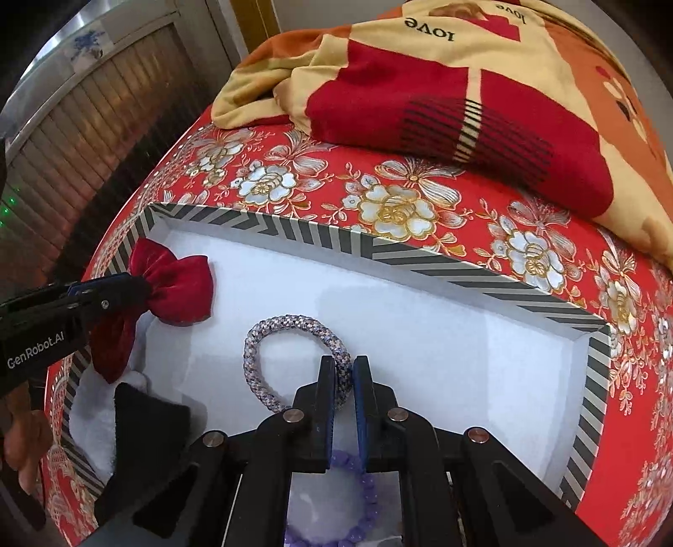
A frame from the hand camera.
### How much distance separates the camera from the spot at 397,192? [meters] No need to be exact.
Approximately 0.17 m.

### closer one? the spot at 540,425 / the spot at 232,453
The spot at 232,453, I think.

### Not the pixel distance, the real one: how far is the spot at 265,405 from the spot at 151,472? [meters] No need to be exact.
About 0.08 m apart.

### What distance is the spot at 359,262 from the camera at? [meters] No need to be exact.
Close to 0.14 m.

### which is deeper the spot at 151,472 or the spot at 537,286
The more distant is the spot at 537,286.

